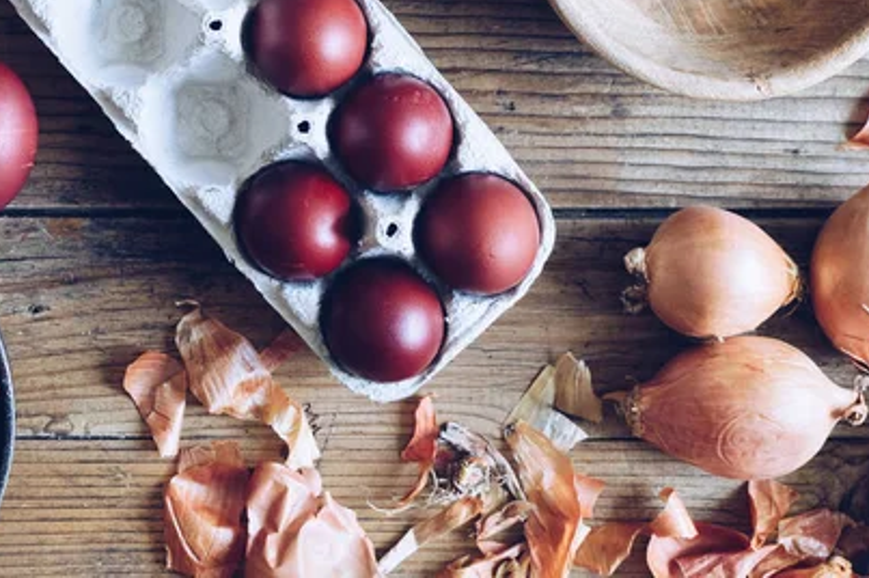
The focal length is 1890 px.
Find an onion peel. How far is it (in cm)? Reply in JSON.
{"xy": [240, 384], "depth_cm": 70.8}
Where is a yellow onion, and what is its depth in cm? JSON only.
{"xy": [740, 408], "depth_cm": 68.6}
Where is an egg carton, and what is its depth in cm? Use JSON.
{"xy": [175, 14], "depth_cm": 68.9}
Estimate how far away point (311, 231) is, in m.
0.65
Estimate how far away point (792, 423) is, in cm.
68.6
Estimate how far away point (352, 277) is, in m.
0.67
